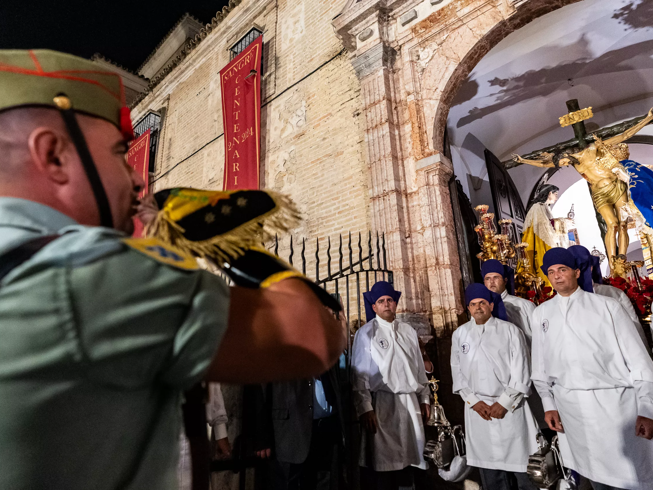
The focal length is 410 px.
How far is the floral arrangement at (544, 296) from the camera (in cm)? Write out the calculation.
Edges: (527, 299), (551, 287)
Physical size ≈ 31.6 cm
Size in pixels = sqrt((551 - 527)^2 + (299 - 287)^2) = 27 px
Depth = focal length * physical size / size in pixels = 410 * 31.6 / 27 = 479.9 cm
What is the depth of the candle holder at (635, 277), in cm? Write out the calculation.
Edges: (639, 260), (639, 291)
Physical size ≈ 38.3 cm
Size in pixels = 291 - 260 = 31 px
Depth = focal length * physical size / size in pixels = 410 * 38.3 / 31 = 506.5 cm
